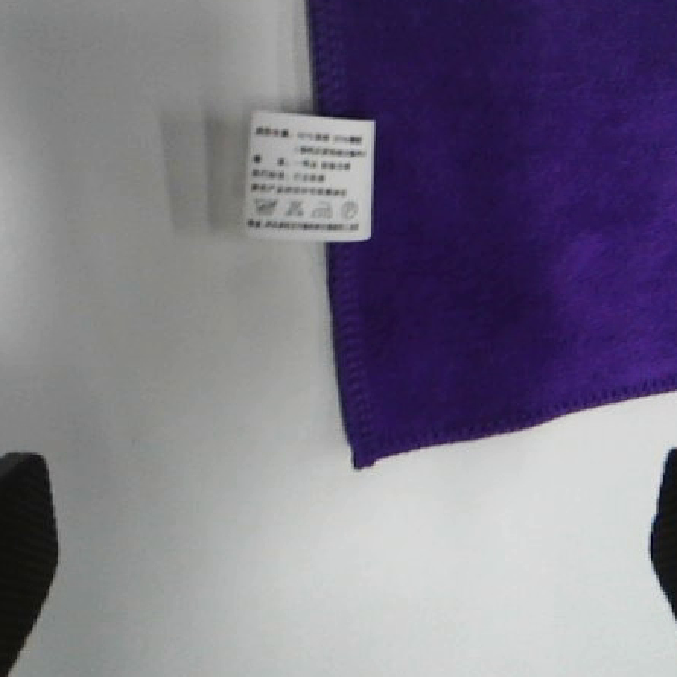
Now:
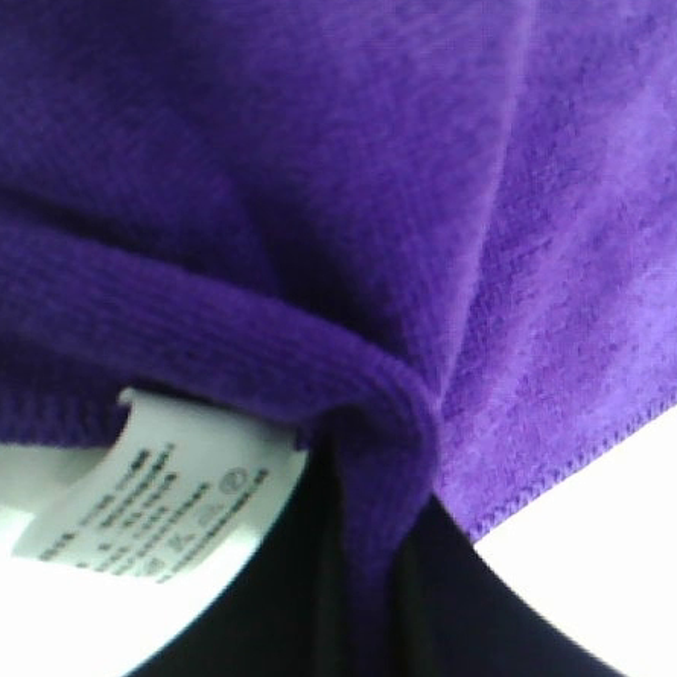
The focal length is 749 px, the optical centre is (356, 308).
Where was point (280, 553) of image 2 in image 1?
on the gripper
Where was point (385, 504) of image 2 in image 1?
on the gripper
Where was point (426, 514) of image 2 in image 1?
on the gripper
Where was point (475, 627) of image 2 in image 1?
on the gripper
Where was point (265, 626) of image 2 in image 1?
on the gripper
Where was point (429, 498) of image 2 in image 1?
on the gripper
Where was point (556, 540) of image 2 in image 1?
out of view
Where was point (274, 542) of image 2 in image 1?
on the gripper
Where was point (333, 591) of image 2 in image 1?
on the gripper
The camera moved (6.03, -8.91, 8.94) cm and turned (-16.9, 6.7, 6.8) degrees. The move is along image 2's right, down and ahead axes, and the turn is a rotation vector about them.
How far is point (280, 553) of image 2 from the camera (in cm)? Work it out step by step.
Same point in image 1: it moves with the camera, so can't triangulate
Depth by eye ≈ 8.6 cm
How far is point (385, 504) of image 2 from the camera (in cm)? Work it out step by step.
Same point in image 1: it moves with the camera, so can't triangulate
Depth by eye ≈ 9.8 cm
